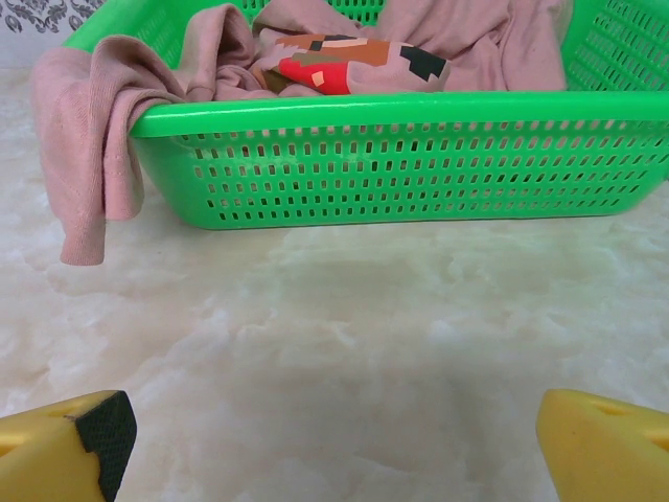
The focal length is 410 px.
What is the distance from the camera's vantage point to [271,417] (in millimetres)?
176

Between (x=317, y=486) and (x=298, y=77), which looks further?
(x=298, y=77)

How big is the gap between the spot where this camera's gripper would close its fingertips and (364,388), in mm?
96

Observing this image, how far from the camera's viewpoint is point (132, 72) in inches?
6.51

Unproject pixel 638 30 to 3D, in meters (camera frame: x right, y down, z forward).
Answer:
(0.213, -0.157, 0.285)

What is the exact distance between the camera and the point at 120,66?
0.540 ft

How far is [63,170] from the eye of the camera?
16.7 cm

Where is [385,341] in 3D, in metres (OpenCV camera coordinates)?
(0.025, 0.042, 0.202)

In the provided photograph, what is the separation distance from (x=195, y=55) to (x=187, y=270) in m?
0.126

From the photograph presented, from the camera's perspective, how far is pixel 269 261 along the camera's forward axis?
0.238 metres

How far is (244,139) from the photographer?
0.181 m

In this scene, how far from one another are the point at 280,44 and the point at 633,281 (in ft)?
0.838

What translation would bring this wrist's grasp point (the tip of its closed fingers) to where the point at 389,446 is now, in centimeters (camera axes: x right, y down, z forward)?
(2.2, 4.3, 7.5)

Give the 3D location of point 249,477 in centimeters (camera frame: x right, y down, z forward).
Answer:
(-3.3, 8.7, 16.0)

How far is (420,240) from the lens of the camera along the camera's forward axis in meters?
0.250

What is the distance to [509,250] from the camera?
0.804 feet

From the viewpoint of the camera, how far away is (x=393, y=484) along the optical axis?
0.159 m

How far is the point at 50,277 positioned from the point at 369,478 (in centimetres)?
20.1

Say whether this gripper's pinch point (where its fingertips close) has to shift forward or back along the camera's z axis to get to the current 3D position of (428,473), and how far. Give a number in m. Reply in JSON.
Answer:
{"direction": "forward", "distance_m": 0.068}

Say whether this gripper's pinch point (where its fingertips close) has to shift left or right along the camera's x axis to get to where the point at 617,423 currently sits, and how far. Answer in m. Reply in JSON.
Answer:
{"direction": "right", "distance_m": 0.050}

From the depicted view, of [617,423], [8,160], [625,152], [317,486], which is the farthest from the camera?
[8,160]

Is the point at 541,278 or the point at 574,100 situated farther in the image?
the point at 541,278

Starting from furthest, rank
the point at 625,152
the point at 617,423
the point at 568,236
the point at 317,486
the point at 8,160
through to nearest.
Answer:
the point at 8,160
the point at 568,236
the point at 625,152
the point at 317,486
the point at 617,423

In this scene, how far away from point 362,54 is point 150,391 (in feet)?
0.689

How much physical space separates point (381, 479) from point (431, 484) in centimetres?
1.9

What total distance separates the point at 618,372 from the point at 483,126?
0.431ft

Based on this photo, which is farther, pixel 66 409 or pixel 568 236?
pixel 568 236
